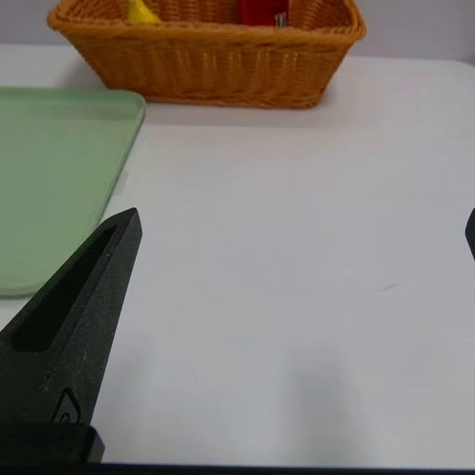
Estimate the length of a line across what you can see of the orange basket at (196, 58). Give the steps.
Real size ≈ 24.7 cm
Edge pixels: (81, 54), (345, 54)
Size in pixels = 345 − 81 = 264 px
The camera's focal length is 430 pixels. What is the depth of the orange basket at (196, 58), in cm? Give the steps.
Distance from the camera = focal length × real size / size in pixels = 430 × 24.7 / 264 = 40.2 cm
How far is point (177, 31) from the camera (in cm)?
36.6
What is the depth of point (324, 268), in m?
0.285
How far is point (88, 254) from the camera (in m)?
0.097
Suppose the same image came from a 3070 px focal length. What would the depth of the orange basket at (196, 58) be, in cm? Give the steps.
Distance from the camera = focal length × real size / size in pixels = 3070 × 24.7 / 264 = 287.2 cm
